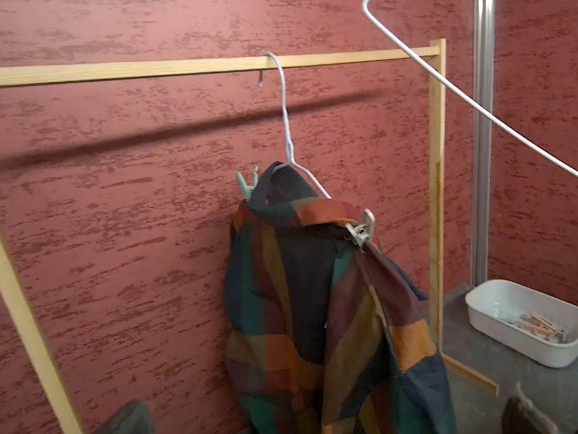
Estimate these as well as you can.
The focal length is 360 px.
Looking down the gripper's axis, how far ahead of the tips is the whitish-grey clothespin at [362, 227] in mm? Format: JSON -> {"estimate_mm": 216}
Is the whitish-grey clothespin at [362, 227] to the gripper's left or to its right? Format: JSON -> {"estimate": "right"}
